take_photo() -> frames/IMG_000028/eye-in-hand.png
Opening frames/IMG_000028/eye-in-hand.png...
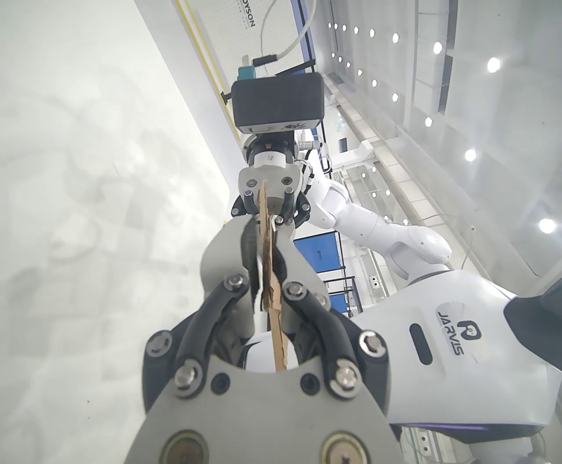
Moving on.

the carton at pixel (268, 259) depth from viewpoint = 0.12 meters
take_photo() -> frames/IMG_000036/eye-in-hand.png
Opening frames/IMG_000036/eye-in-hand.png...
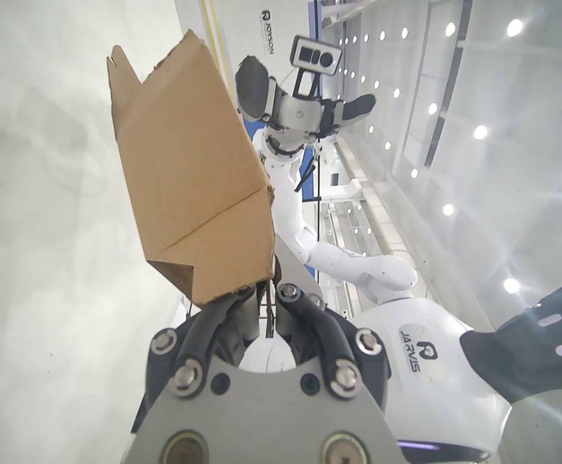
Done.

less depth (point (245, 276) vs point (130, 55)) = point (245, 276)
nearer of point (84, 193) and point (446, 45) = point (84, 193)
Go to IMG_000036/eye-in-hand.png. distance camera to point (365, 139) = 6.09 meters
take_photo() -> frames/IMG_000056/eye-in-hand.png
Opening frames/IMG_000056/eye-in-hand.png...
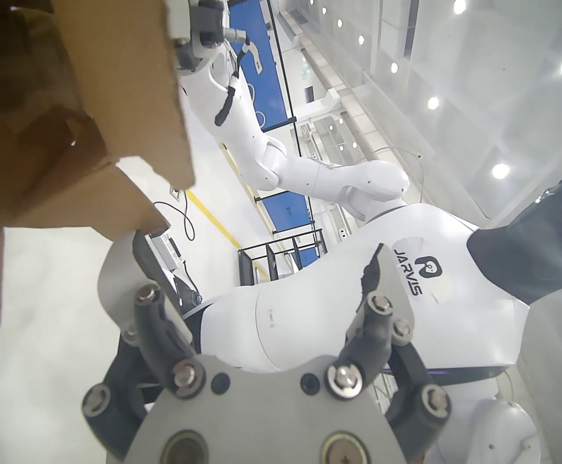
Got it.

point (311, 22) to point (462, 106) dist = 4.73 meters
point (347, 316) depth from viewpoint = 0.35 meters
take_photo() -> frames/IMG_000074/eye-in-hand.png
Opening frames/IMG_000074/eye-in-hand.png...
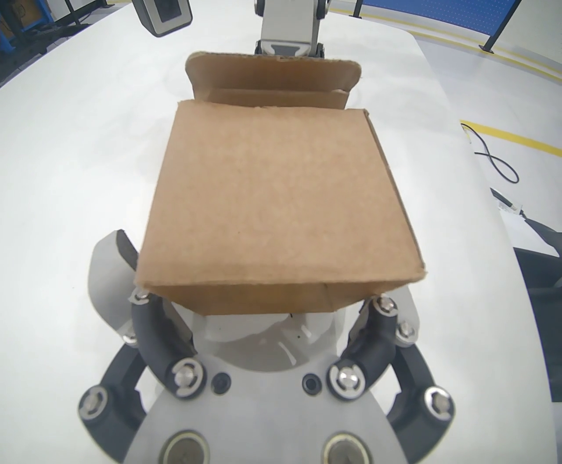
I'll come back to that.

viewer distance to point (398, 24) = 2.04 meters
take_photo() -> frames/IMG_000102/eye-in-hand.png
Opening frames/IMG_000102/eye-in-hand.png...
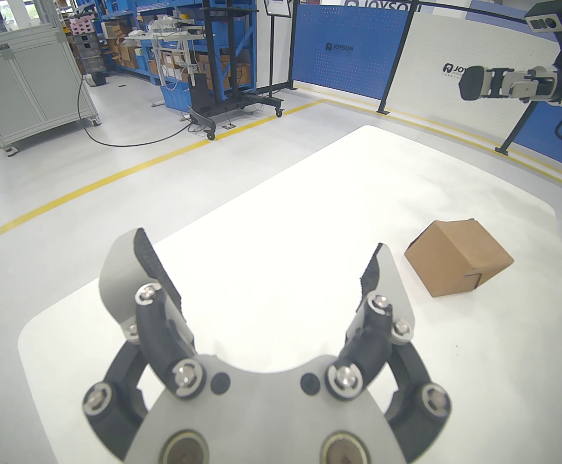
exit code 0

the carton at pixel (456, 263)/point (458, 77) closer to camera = the carton at pixel (456, 263)
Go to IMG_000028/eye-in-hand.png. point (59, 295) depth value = 0.20 meters
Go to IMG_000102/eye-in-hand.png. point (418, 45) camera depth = 2.10 meters
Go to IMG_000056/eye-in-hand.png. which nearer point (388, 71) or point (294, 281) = point (294, 281)
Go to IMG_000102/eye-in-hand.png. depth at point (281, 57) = 2.99 meters
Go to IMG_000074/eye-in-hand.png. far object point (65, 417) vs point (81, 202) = point (81, 202)
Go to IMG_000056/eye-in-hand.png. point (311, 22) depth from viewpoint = 5.35 meters
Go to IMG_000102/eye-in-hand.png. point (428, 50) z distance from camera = 2.06 meters
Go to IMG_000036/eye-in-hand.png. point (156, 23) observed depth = 0.38 meters
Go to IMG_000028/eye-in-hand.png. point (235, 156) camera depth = 2.71 meters
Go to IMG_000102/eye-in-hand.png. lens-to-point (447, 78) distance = 2.09 meters
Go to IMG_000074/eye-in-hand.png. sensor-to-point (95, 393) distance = 0.06 meters
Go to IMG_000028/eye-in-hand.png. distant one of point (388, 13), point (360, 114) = point (360, 114)
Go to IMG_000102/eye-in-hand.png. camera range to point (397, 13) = 2.05 meters
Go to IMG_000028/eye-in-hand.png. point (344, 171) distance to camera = 6.38 meters
